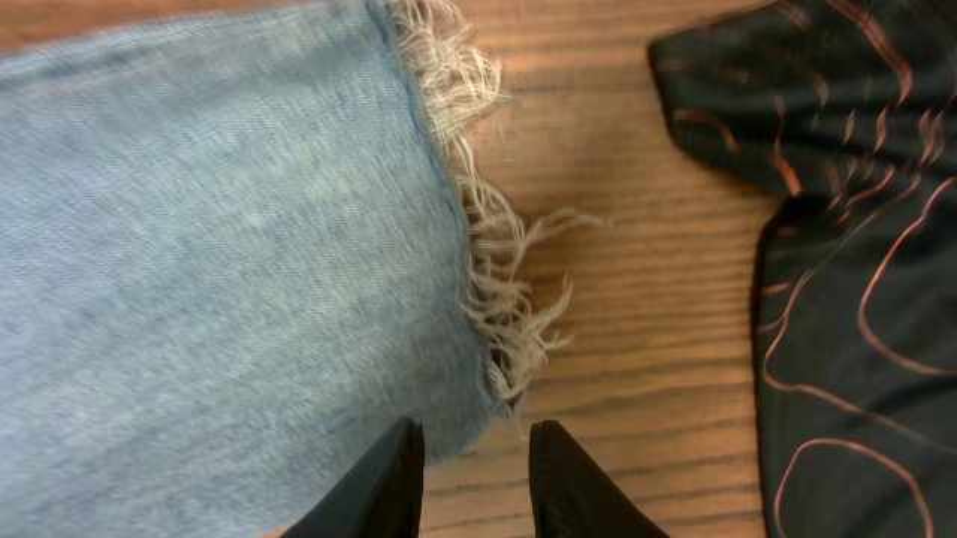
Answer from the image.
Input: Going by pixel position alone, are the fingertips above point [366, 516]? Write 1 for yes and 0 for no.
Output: 1.
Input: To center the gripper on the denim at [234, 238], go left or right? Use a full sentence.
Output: To reach the denim at [234, 238], the hand has to go left.
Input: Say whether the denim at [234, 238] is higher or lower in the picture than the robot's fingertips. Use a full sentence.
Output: The denim at [234, 238] is higher in the picture.
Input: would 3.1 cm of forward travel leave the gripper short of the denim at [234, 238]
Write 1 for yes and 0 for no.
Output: 1
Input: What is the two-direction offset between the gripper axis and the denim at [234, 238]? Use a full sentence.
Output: In the tool frame, pointing the fingers straight at the denim at [234, 238] calls for a shift of 7.0 cm to the left and 2.0 cm up.
